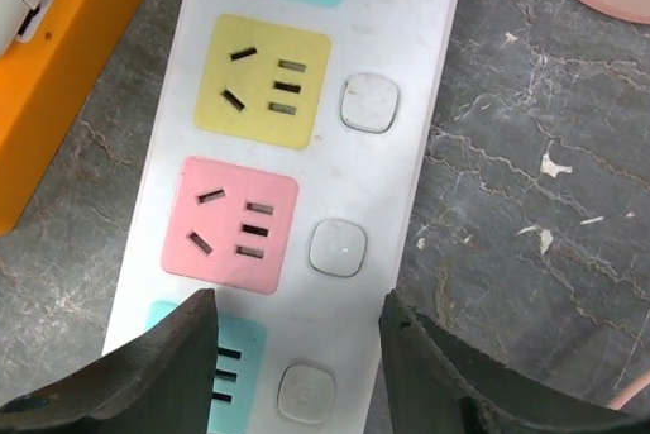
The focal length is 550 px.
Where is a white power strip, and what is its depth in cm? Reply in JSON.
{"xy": [272, 214], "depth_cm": 15.5}
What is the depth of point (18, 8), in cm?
14.6
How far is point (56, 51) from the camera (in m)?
0.158
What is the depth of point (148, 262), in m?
0.154
